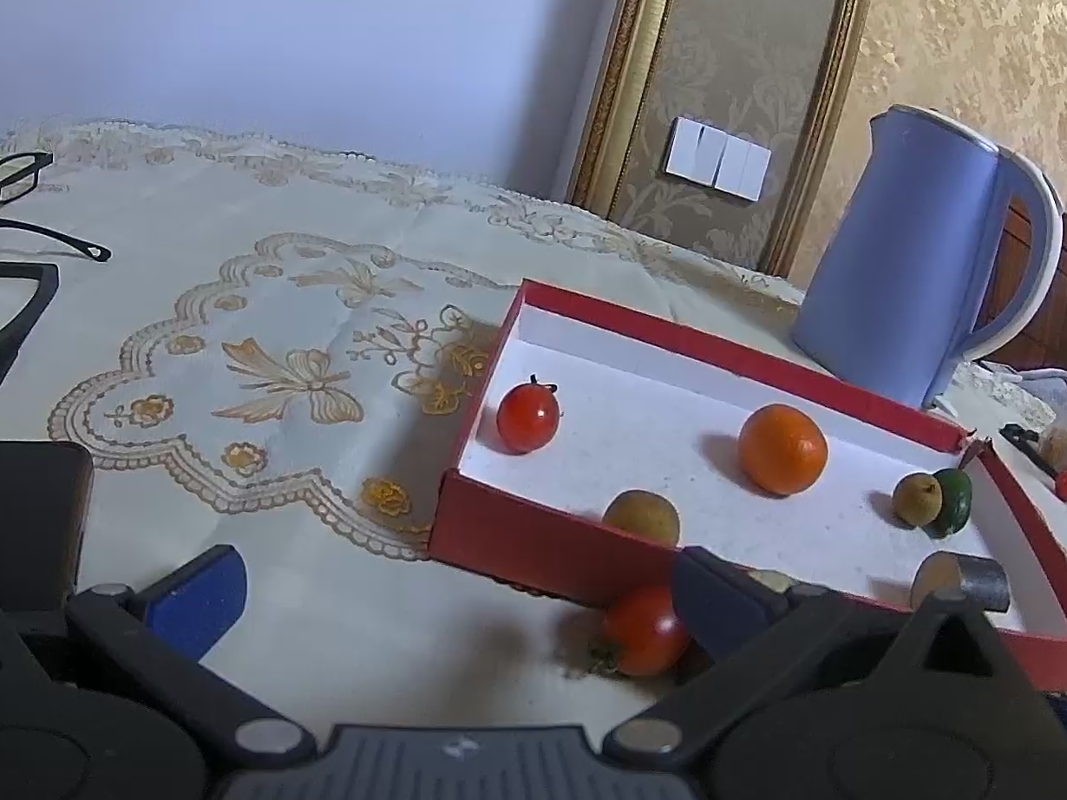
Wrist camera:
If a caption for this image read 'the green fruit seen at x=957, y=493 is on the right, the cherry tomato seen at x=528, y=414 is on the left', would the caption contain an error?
no
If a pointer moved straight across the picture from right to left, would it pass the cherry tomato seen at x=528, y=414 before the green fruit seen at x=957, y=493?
no
